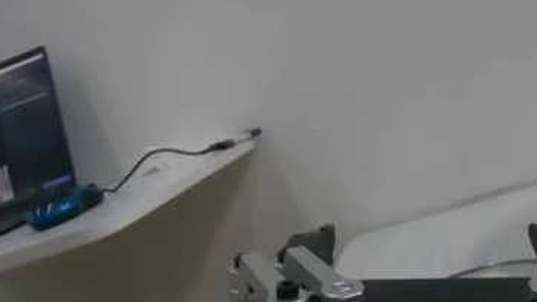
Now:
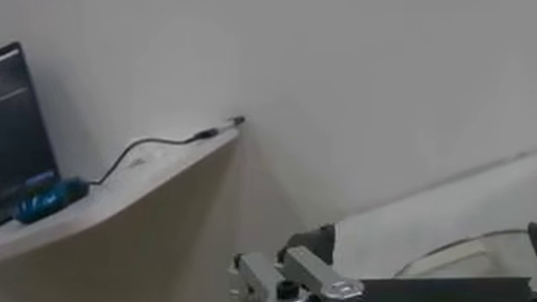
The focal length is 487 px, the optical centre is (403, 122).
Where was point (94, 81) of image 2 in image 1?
[115, 88]
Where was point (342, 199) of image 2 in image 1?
[355, 216]
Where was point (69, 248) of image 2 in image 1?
[82, 252]
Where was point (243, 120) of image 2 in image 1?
[259, 132]
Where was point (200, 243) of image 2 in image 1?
[211, 255]
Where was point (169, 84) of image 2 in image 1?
[188, 94]
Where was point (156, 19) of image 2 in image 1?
[179, 29]
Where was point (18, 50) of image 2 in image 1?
[42, 55]
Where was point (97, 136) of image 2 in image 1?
[115, 142]
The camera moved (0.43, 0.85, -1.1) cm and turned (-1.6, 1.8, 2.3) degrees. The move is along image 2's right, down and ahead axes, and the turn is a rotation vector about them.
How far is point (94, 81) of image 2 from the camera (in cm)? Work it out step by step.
Match in image 1: (115, 88)
Lens distortion: small
Without the rotation = (115, 88) rotated by (1.6, -1.8, -2.3) degrees = (92, 86)
Disparity in y = 86 − 81 = 5 px, too small to triangulate
Estimated depth ≈ 82.5 cm
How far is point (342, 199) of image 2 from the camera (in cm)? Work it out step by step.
Match in image 1: (355, 216)
Lens distortion: small
Without the rotation = (355, 216) rotated by (1.6, -1.8, -2.3) degrees = (343, 204)
Disparity in y = 204 − 199 = 5 px, too small to triangulate
Estimated depth ≈ 83.0 cm
